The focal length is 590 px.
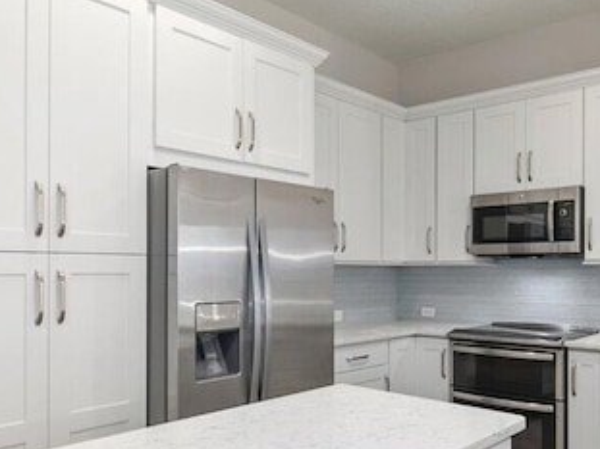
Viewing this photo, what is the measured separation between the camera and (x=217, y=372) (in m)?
2.55

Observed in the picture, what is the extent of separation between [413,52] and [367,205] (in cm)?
145

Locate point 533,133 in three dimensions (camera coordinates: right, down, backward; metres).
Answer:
(1.51, -0.58, -3.68)

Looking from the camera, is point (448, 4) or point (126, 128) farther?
point (448, 4)

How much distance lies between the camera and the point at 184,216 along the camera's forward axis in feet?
8.16

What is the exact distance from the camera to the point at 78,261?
2.39 meters

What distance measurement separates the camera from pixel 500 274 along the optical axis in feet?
13.5

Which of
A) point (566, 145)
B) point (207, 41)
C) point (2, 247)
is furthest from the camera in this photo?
point (566, 145)

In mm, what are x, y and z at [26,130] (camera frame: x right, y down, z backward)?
(-943, -320, -2314)

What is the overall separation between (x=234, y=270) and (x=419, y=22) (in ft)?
8.10

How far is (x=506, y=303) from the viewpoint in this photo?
405 cm

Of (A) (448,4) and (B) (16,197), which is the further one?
(A) (448,4)

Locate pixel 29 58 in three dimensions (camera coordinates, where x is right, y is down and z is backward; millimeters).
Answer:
(-935, -576, -2354)

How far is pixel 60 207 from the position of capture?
2366mm

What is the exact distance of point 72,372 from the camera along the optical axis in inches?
92.1

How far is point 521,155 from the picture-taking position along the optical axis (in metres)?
3.72

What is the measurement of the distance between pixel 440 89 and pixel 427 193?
98 centimetres

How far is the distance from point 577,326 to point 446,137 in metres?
1.58

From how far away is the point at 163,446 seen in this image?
135cm

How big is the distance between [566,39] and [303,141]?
6.82ft

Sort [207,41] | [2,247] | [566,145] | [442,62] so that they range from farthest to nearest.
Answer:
[442,62]
[566,145]
[207,41]
[2,247]

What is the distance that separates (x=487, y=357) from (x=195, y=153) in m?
2.04
